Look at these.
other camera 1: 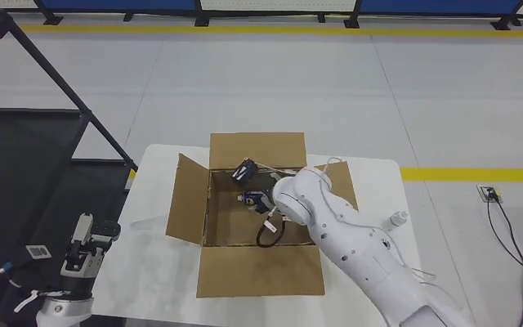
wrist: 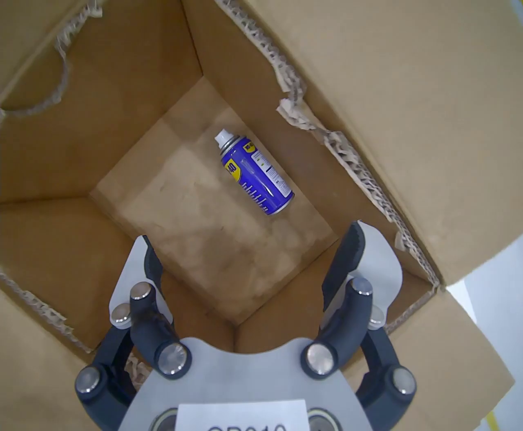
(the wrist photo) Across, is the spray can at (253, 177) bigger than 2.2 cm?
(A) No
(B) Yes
B
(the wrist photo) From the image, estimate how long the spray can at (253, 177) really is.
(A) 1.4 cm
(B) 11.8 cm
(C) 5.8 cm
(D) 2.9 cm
B
